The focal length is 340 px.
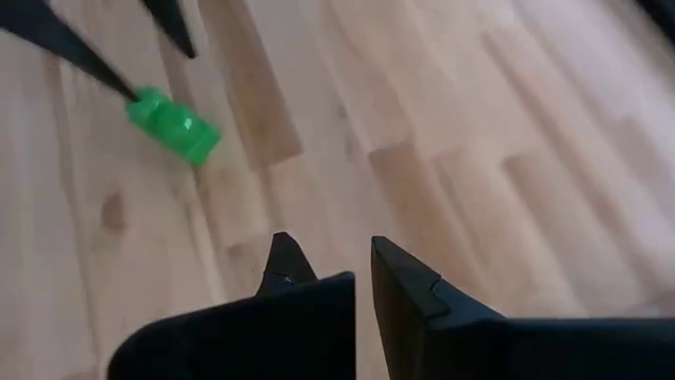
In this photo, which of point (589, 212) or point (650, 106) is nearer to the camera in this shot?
point (589, 212)

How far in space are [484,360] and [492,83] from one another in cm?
28.4

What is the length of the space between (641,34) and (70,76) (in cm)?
49.9

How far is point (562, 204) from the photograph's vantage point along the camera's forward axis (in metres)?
0.25

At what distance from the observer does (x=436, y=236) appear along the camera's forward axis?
0.24 metres

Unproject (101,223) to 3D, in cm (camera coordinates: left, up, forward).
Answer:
(18.3, -2.4, 25.7)

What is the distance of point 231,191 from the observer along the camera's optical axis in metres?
0.26

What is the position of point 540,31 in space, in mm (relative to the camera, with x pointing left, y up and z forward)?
(-172, 140, 298)

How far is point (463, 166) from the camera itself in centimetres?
26.1

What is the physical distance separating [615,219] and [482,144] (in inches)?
4.19

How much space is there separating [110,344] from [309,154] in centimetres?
19.0

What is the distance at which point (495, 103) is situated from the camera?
27.7 cm

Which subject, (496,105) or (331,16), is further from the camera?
(331,16)

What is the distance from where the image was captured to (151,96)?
0.791 feet

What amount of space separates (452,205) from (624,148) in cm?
14.3

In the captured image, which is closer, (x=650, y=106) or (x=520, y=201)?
(x=520, y=201)

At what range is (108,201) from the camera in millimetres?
262

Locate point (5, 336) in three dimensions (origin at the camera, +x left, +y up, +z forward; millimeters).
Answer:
(232, -99, 233)

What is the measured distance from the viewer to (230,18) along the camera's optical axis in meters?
0.31

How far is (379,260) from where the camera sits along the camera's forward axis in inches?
3.73

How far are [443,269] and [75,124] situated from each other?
318 millimetres
